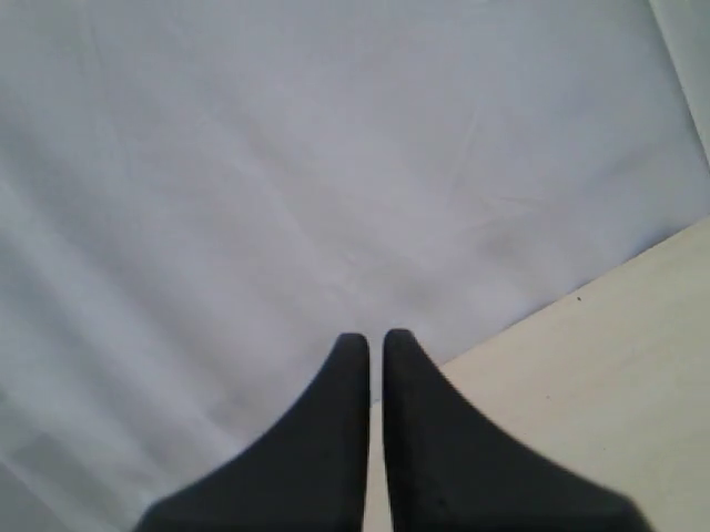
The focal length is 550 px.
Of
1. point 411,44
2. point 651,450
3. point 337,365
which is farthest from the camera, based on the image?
point 411,44

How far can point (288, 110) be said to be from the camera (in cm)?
51.1

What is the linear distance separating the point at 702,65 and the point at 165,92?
52.8 centimetres

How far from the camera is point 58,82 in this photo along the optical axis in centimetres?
47.5

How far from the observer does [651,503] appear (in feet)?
1.243

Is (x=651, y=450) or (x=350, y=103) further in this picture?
(x=350, y=103)

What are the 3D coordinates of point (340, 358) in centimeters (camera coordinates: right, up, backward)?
(-0.3, -2.2, -10.3)

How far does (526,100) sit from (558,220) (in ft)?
0.450

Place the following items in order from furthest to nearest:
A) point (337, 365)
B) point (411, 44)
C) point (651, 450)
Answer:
point (411, 44), point (651, 450), point (337, 365)

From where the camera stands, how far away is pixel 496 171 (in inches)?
22.39

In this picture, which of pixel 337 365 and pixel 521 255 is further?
pixel 521 255

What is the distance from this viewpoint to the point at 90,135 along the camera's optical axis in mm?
492

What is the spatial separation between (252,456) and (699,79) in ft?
2.131

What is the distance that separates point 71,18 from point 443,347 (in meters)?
0.486

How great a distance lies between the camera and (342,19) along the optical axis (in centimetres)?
49.2

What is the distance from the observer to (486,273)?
60.5cm

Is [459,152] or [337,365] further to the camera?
[459,152]

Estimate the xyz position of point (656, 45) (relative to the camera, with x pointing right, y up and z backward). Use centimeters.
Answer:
(30.5, 20.0, -55.7)

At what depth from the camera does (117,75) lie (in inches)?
18.90

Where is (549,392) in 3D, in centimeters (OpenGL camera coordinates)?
(18.9, -14.3, -53.0)

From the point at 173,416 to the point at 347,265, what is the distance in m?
0.251

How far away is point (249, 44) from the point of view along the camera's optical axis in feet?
1.599

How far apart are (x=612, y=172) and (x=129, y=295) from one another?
519mm
